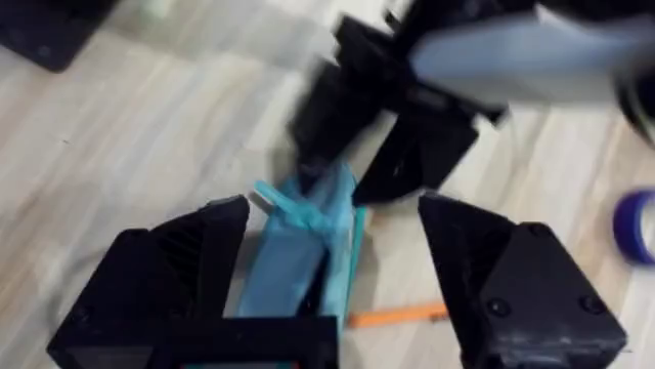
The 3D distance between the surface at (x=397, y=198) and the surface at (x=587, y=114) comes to 33.1 cm.
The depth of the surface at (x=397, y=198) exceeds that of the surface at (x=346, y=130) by 4.2 cm.
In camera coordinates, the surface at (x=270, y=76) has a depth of 34.5 cm.
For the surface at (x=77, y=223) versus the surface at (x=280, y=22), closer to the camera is the surface at (x=77, y=223).
